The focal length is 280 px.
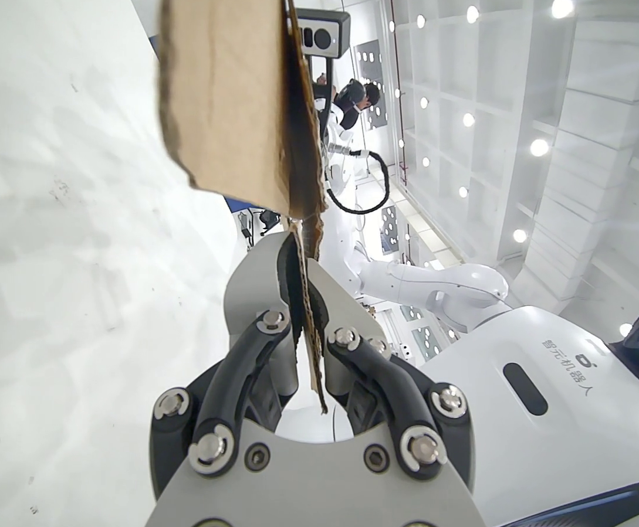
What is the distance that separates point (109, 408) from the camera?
233 millimetres

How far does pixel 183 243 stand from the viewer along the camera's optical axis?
0.441 m

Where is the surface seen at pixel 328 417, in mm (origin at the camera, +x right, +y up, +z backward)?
(15, -245, -442)

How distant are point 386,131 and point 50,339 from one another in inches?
301.76

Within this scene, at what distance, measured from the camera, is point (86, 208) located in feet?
0.878

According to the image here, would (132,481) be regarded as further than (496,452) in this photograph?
No

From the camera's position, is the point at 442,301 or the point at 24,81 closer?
the point at 24,81

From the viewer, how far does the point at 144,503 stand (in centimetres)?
23.6

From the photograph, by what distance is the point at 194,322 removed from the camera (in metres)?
0.410

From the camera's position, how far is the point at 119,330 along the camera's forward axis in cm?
27.0

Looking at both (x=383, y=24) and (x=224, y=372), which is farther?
(x=383, y=24)

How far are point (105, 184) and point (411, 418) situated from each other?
37.4 centimetres

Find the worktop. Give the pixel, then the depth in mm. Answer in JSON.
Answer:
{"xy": [39, 210], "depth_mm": 216}

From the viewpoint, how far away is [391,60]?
629.2 cm

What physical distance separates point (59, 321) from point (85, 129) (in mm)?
215

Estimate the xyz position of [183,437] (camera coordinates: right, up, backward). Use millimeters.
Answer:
(-33, -42, -66)

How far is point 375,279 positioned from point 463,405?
1.779 feet

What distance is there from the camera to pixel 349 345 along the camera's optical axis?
3.42 inches

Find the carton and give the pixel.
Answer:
[225,74]
